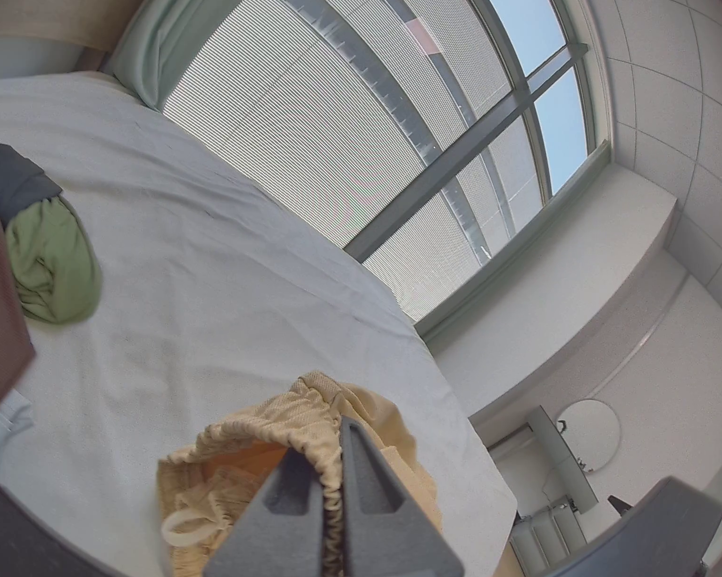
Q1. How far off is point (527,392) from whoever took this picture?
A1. About 6.6 feet.

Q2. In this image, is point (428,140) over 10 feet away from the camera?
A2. No.

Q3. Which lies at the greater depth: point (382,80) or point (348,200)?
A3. Point (348,200).

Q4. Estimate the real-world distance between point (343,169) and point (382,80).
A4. About 1.7 feet.

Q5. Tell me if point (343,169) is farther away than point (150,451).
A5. Yes.

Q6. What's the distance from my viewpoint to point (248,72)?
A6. About 2.4 feet.

